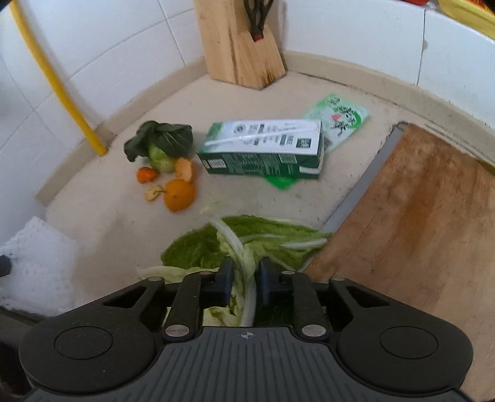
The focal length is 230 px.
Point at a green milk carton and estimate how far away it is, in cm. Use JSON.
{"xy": [263, 151], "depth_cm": 22.1}
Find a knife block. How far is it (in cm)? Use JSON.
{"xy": [241, 53], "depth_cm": 32.6}
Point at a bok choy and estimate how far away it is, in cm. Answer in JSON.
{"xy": [161, 142], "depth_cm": 27.1}
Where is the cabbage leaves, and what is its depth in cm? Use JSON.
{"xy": [272, 235], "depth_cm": 17.9}
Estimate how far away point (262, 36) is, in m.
0.316
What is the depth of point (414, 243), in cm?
15.2
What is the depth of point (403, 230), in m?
0.160
